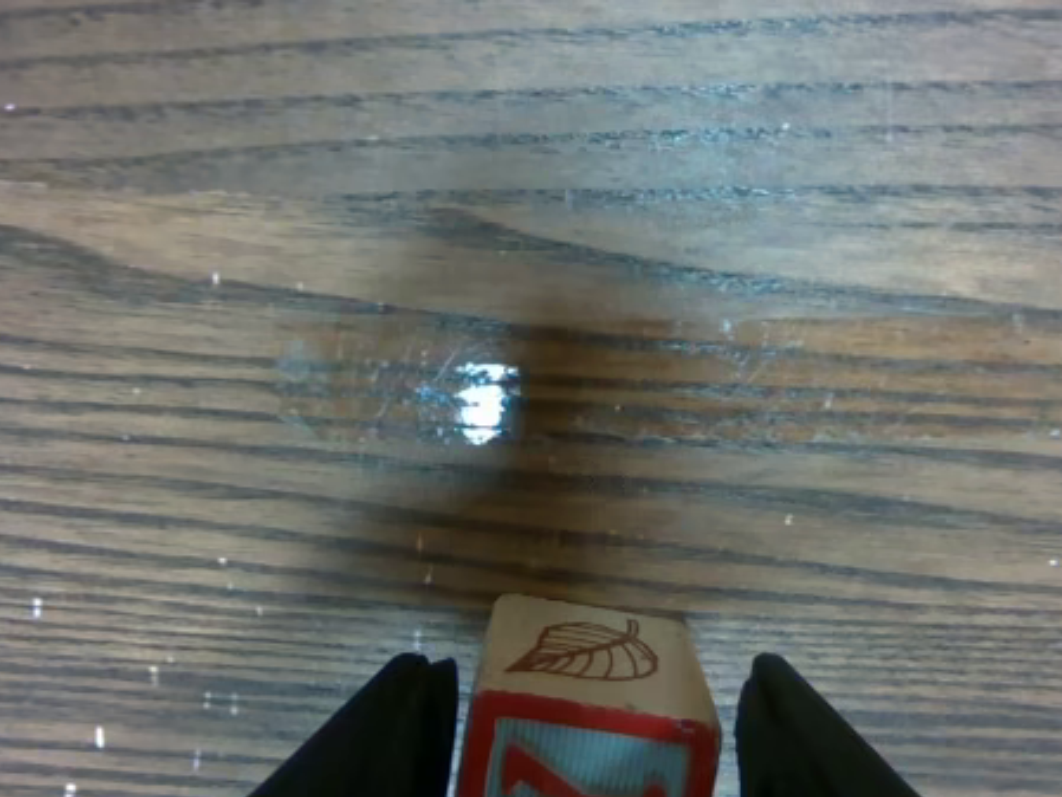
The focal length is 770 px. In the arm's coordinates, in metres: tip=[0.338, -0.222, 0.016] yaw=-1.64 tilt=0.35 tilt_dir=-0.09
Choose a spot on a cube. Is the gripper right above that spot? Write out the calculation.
Cube: at (592, 741)
Where the gripper would land: (563, 699)
Offset right in the image ≈ 0.003 m
Offset up in the image ≈ 0.000 m
Image right, in the arm's axes = (cos(yaw), sin(yaw)) = (cos(-1.64), sin(-1.64)) = (-0.069, -0.998)
Image up, in the arm's axes = (-sin(yaw), cos(yaw)) = (0.998, -0.069)
Move = offset right × image right + offset up × image up = 0.003 × (-0.069, -0.998) + 0.000 × (0.998, -0.069) = (0.000, -0.003) m
New position = tip + move = (0.338, -0.222) + (0.000, -0.003) = (0.338, -0.225) m
Distance to move = √(0.000² + (-0.003)²) = 0.003 m
Lined up (within 0.02 m)? 0.003 < 0.02, so yes
